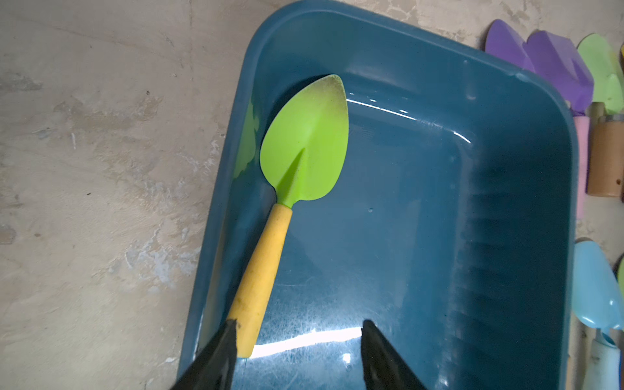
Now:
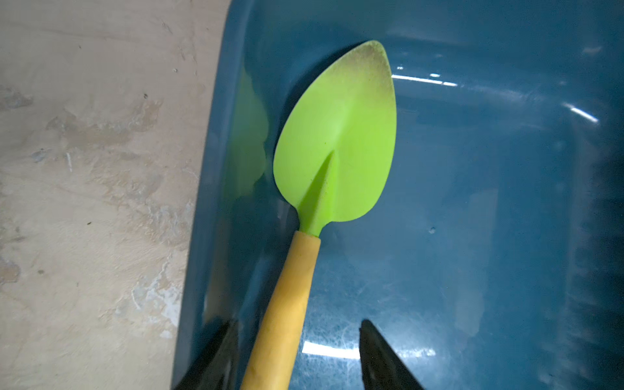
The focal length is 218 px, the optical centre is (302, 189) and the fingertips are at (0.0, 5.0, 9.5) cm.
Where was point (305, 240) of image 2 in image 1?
[282, 209]
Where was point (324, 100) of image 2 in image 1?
[299, 111]
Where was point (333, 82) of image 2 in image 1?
[307, 99]
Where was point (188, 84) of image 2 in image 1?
[185, 87]
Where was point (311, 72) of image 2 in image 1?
[290, 91]
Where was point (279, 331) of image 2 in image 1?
[260, 271]
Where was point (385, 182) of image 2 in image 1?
[340, 173]
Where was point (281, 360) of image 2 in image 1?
[261, 292]
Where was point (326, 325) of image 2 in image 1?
[293, 278]
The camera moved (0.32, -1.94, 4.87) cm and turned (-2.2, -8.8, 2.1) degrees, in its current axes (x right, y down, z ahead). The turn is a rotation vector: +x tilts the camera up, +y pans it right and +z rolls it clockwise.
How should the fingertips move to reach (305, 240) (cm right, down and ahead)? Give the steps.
Match in image 1: (282, 209)
Lens distortion: small
Without the rotation = (282, 209) rotated by (2.2, 8.8, -2.1) degrees = (316, 201)
Disparity in y = 201 - 240 = -39 px
Pixels from centre = 201 - 189 = 12 px
Depth = (focal length * move down - pixels from centre * move ahead) / disparity = (218 * (-1.94) - 12 * 4.87) / (-39) = (-422.92 - 58.44) / (-39) = -481.36 / (-39) = 12.3 cm
Right of the camera ~ 0.2 cm
Down from the camera ~ 2.7 cm
Offset = (right, down, depth) - fingertips = (0.2, 2.7, 12.3) - (0.0, 5.0, 9.5) = (0.2, -2.3, 2.8) cm
Would closing now pinch that exact spot? no
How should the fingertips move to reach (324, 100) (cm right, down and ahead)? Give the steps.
Match in image 1: (299, 111)
Lens distortion: small
Without the rotation = (299, 111) rotated by (2.2, 8.8, -2.1) degrees = (330, 100)
Disparity in x = 330 - 324 = 6 px, too small to triangulate
Estimated depth ~ 12.2 cm
Right of the camera ~ 1.3 cm
Down from the camera ~ -4.6 cm
Offset = (right, down, depth) - fingertips = (1.3, -4.6, 12.2) - (0.0, 5.0, 9.5) = (1.3, -9.6, 2.7) cm
Would closing now pinch that exact spot? no
